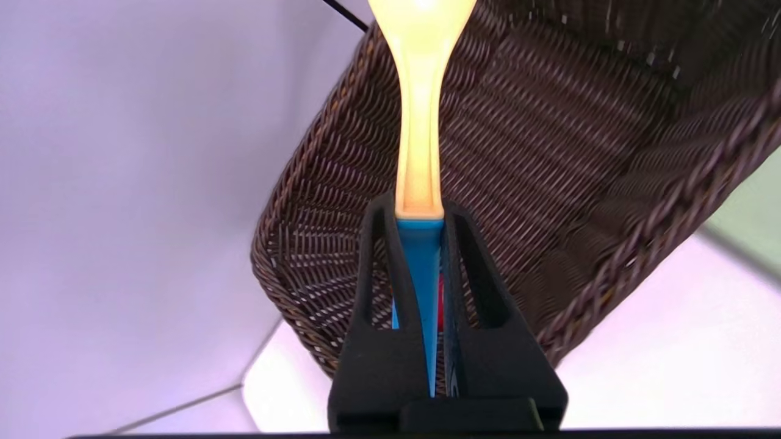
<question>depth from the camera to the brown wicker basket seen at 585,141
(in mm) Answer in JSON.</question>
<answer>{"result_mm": 264}</answer>
